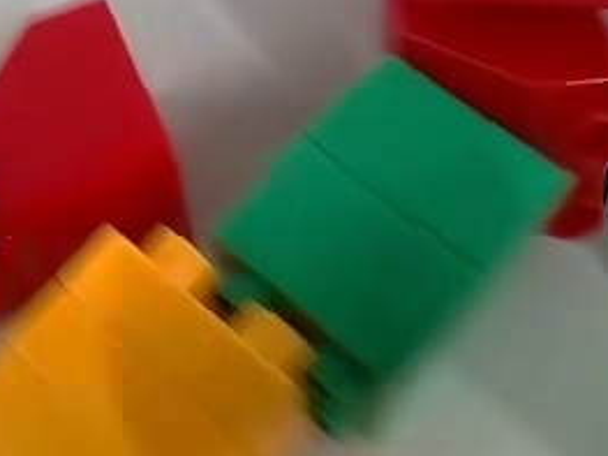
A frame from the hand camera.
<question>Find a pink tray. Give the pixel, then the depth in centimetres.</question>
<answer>Not in frame.</answer>
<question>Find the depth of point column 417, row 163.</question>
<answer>Approx. 11.8 cm.</answer>
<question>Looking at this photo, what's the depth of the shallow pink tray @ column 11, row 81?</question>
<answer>Not in the image.</answer>
